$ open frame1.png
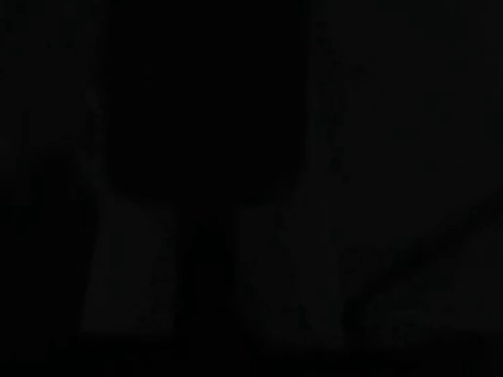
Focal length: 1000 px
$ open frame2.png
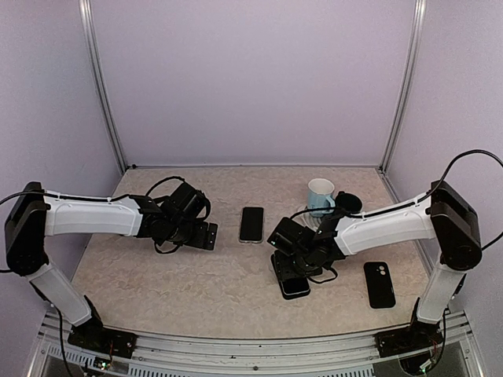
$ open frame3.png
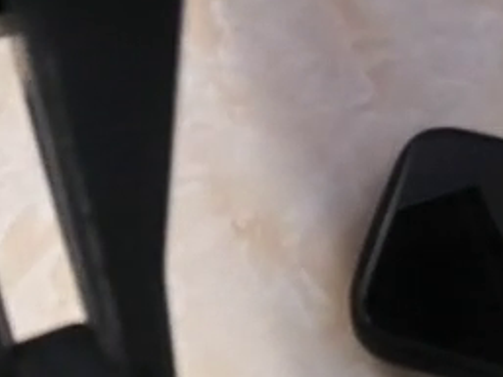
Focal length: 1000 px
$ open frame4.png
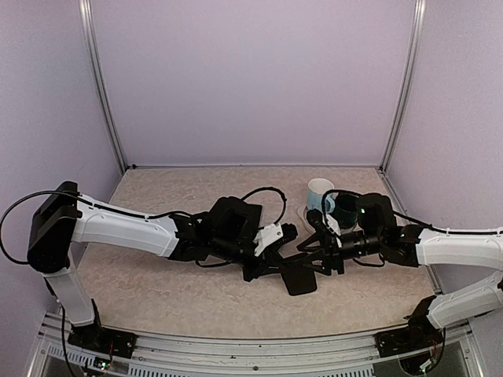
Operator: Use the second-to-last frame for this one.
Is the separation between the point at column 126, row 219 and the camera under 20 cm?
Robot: yes
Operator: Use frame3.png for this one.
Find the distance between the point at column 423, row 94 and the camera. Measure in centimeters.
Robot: Estimated at 32.0 cm.
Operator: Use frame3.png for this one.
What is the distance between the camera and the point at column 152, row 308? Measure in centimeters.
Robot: 12.1 cm.
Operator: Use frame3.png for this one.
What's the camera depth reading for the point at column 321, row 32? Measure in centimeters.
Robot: It's roughly 33.8 cm from the lens.
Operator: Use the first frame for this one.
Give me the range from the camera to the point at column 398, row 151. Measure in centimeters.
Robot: Its depth is about 10.1 cm.
